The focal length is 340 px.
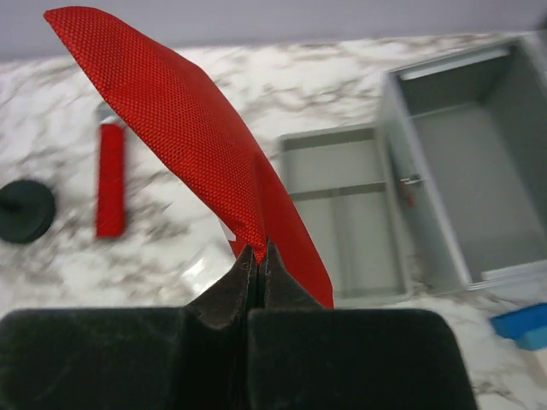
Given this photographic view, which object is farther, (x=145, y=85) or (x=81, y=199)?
(x=81, y=199)

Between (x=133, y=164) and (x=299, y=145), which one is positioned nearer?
(x=299, y=145)

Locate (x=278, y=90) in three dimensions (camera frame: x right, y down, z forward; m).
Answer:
(0.004, -0.187, 0.536)

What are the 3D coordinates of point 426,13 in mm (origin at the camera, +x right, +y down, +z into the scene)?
(226, -291, 498)

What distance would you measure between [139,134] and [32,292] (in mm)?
518

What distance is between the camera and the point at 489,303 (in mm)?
398

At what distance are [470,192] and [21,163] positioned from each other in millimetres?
707

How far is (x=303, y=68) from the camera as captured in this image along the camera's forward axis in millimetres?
541

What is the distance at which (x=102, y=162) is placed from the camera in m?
0.499

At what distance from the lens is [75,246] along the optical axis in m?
0.505

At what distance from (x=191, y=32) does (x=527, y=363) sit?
0.664 meters

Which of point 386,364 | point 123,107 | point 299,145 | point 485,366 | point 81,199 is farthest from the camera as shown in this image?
point 81,199

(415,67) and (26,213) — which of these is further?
(26,213)

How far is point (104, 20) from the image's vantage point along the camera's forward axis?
0.113m

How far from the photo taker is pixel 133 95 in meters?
0.111

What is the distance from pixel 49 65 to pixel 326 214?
1.971 feet

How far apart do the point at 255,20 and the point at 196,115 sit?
19.23 inches

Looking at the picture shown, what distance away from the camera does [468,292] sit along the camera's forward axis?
40.5cm

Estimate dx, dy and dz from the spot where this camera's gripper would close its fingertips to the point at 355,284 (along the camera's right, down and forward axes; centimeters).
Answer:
(10.8, 8.0, 27.8)

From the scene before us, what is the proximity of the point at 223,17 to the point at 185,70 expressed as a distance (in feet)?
1.523

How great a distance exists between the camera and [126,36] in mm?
116

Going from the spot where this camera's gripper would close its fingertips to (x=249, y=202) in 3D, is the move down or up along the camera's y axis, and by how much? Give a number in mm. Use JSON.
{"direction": "up", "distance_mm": 21}

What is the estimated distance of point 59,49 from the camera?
628 mm

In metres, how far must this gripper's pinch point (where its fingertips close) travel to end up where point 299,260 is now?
0.034

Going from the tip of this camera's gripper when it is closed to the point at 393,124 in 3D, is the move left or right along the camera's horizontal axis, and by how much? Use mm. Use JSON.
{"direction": "right", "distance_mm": 146}

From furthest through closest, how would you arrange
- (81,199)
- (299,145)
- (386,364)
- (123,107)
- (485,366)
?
1. (81,199)
2. (299,145)
3. (485,366)
4. (123,107)
5. (386,364)

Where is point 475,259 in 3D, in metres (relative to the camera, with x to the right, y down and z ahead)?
(0.247, 0.065, 0.411)
